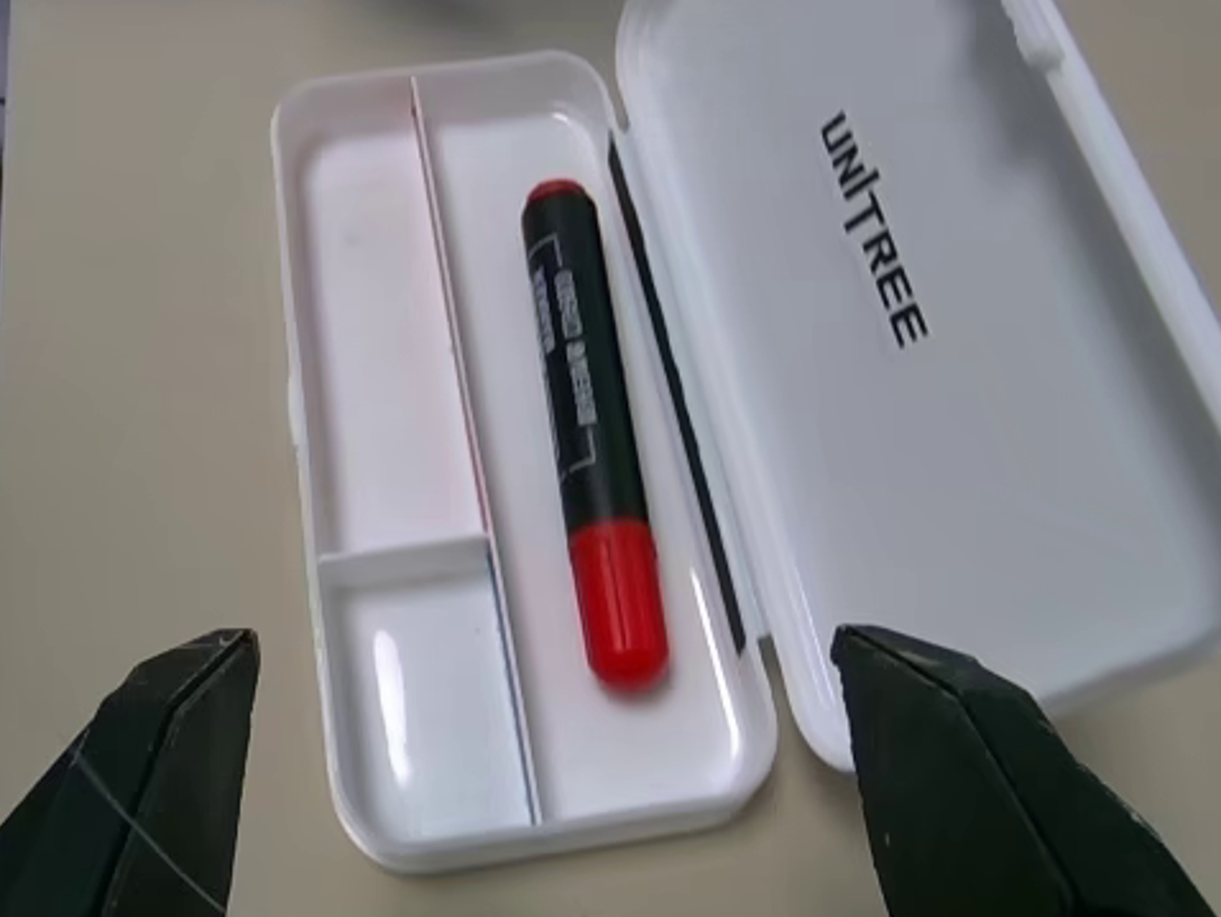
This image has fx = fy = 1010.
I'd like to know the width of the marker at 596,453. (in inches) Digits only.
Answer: 0.7
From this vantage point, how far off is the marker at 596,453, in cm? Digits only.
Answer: 21.3
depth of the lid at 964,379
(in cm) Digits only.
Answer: 16.5
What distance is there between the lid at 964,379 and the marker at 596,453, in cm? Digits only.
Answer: 7.3
